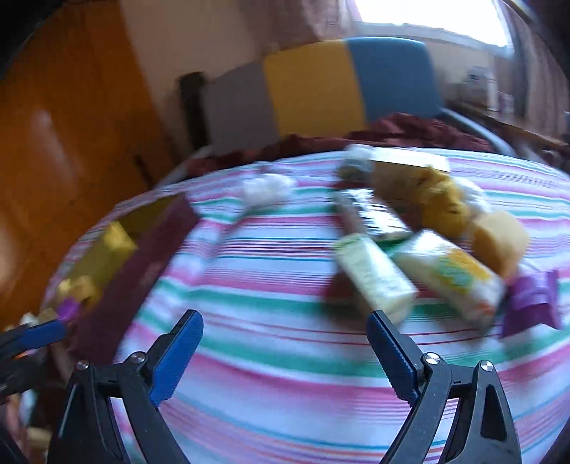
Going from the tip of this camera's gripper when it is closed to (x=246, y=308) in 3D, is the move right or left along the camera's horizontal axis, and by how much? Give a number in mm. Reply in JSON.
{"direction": "left", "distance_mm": 31}

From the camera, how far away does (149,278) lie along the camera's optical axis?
0.222 metres

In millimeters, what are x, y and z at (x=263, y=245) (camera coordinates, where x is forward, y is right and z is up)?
(231, -21, 5)

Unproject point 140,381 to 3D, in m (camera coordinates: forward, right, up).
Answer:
(0.053, -0.048, -0.045)

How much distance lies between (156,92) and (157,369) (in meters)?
1.681

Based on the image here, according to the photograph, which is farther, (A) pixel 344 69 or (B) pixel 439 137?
(A) pixel 344 69

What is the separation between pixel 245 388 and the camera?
122mm

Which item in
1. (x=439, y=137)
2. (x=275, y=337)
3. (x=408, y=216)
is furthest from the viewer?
(x=439, y=137)

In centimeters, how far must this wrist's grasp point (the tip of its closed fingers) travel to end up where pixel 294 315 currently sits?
3.3

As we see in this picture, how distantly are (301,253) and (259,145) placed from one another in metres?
0.868

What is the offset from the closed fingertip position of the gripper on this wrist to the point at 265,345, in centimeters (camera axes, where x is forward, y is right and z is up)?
(1.5, -1.3, -3.1)

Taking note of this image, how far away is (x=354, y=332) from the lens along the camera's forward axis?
0.445ft

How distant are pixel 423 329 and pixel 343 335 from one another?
5.7 centimetres

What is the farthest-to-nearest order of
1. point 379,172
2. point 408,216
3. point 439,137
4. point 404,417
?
point 439,137 → point 379,172 → point 408,216 → point 404,417

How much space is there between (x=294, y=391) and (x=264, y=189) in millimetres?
226

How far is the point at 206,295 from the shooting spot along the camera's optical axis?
196 mm

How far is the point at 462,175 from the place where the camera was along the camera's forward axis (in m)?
0.242

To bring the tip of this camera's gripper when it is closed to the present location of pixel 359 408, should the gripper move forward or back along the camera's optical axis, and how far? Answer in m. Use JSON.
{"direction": "back", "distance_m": 0.033}

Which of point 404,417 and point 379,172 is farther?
point 379,172

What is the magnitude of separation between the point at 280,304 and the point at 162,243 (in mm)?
174

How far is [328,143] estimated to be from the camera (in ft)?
1.356

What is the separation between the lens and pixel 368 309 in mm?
124

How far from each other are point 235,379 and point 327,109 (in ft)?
3.044

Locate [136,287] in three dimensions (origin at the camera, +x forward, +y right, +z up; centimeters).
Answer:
(20.2, -16.4, -4.2)

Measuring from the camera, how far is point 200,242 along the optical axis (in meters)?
0.273

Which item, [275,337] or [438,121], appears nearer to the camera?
[275,337]

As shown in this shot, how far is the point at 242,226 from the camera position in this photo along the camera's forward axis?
0.888 feet
